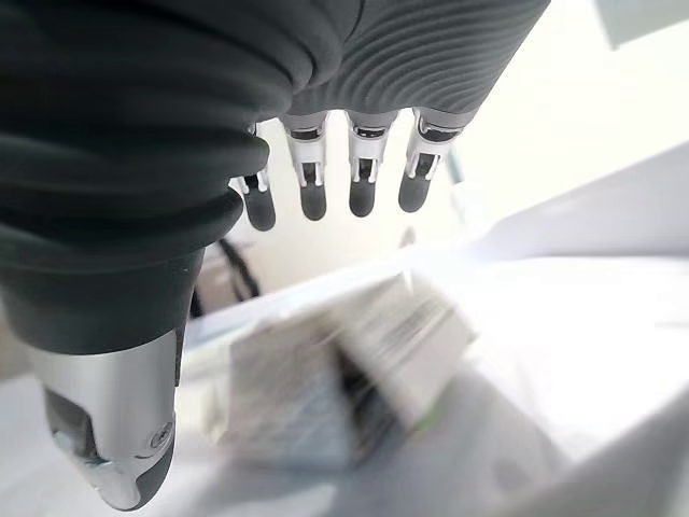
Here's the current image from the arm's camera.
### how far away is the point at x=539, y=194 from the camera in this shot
56.4 centimeters

